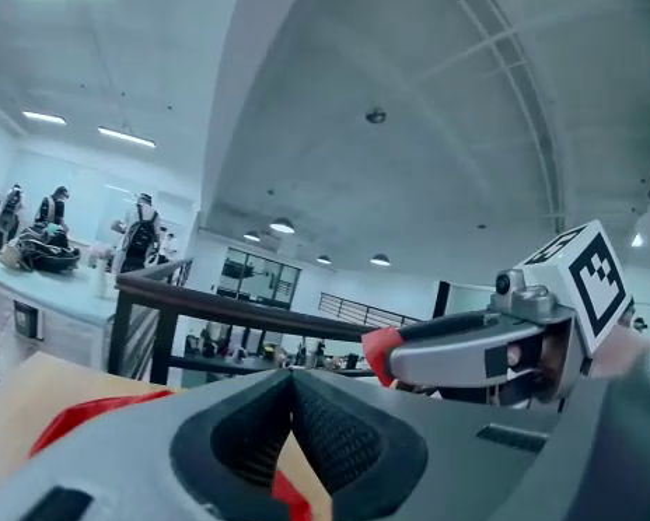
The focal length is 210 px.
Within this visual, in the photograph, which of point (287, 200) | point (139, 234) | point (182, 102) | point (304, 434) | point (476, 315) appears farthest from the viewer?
point (287, 200)

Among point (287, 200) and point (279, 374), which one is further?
point (287, 200)

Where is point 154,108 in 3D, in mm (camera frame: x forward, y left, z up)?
(2749, 3141, 3031)

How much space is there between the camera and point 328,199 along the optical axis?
4.859 metres

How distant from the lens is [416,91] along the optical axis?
2.084 metres

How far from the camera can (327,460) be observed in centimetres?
6.9

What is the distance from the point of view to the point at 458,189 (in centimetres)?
357.2

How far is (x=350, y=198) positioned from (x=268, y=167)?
1.904m

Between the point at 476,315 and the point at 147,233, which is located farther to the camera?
the point at 147,233

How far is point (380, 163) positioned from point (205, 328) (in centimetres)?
719.3

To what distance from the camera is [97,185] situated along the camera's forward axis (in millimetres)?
2869

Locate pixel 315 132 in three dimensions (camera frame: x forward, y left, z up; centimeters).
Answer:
(303.8, 9.0, 200.8)

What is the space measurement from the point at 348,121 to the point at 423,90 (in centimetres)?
108.9

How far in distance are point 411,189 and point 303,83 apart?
2.680 metres

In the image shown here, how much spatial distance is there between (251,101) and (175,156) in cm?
262.8

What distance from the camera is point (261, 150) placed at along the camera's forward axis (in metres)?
3.573

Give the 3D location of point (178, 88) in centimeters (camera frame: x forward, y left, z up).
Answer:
(241.4, 229.2, 292.6)

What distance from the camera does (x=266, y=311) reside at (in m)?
0.712

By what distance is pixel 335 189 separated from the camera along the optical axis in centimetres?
444.9

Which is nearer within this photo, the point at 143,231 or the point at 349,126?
the point at 143,231

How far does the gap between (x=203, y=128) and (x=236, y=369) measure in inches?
178.29

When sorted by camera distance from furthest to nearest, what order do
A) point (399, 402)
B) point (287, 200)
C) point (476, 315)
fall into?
point (287, 200)
point (476, 315)
point (399, 402)

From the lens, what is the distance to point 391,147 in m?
3.063
